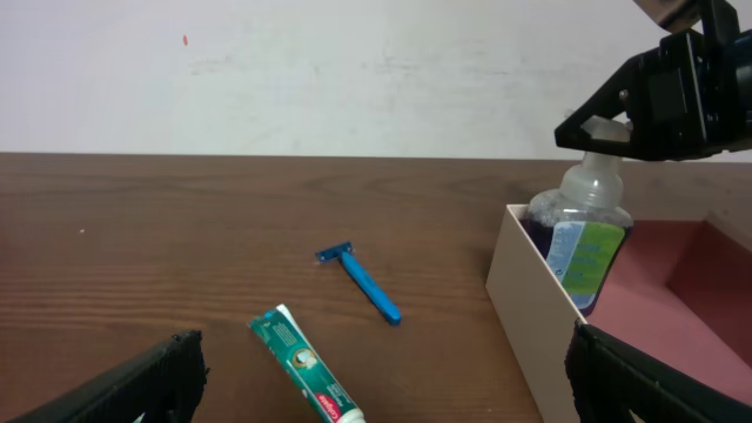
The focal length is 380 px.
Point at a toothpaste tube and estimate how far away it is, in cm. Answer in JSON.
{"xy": [275, 328], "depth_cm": 29.8}
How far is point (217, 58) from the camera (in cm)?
52.6
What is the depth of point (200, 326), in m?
0.312
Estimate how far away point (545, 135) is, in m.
0.626
